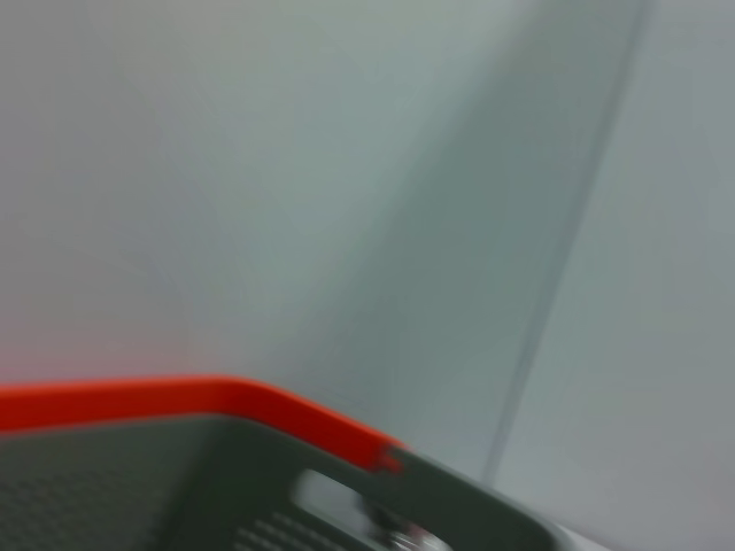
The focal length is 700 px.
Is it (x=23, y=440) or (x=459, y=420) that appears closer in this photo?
(x=23, y=440)

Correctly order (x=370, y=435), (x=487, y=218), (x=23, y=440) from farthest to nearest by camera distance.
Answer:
(x=487, y=218)
(x=370, y=435)
(x=23, y=440)

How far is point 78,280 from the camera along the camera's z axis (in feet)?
1.215

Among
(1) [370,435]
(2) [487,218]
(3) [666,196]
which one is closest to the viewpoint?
(1) [370,435]

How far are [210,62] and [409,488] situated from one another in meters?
0.267

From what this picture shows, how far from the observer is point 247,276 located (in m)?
0.466

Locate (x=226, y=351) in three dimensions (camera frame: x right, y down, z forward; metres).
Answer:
(-0.090, 0.048, 0.471)

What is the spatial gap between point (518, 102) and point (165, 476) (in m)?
0.471

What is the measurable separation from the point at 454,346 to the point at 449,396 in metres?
0.062

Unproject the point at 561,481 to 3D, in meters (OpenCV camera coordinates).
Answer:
(0.253, 0.254, 0.891)

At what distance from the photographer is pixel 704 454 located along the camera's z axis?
2.661ft

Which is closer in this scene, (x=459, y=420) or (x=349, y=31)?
(x=349, y=31)

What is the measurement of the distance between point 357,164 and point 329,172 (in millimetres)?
31

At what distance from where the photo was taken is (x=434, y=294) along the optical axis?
0.673 m

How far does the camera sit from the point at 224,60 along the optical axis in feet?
1.305

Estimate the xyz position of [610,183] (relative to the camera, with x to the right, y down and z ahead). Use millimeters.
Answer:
(309, -121, 872)

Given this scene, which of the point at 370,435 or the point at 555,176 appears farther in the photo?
the point at 555,176

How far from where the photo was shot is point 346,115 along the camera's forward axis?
1.620 feet

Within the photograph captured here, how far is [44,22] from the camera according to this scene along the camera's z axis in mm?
317

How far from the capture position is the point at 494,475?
0.926 m

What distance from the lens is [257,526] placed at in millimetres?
455

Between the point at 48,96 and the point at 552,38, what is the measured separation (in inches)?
20.38

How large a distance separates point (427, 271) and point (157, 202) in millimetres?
313
